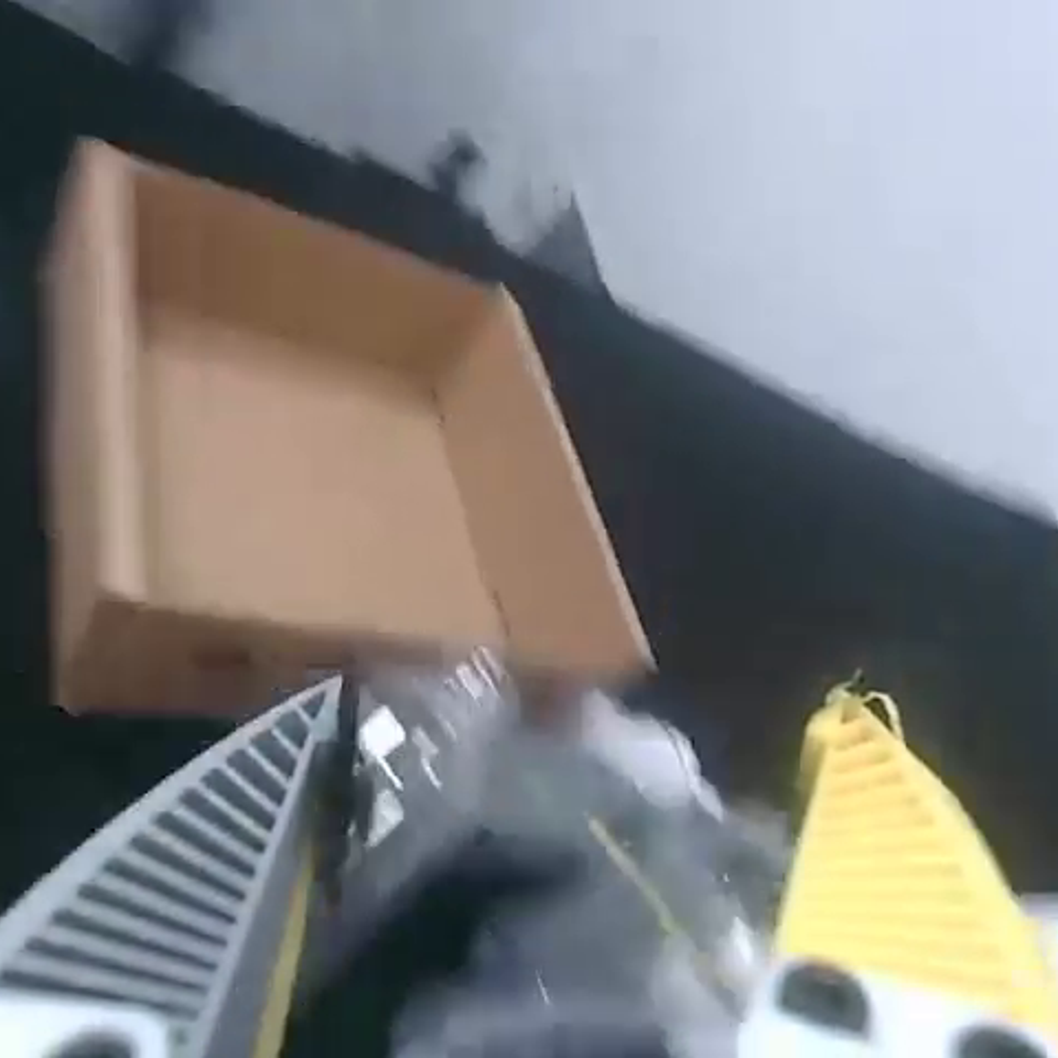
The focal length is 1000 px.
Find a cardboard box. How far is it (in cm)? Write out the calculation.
Location: (314, 468)
Edges: (50, 432), (557, 413)
Size in the image = sqrt((557 - 50)^2 + (432 - 413)^2) = 507 px
Physical size ≈ 16.0 cm
Depth = focal length * physical size / size in the image = 1000 * 16.0 / 507 = 31.6 cm
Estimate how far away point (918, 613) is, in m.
0.53
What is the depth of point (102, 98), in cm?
40.5
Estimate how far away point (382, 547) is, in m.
0.34
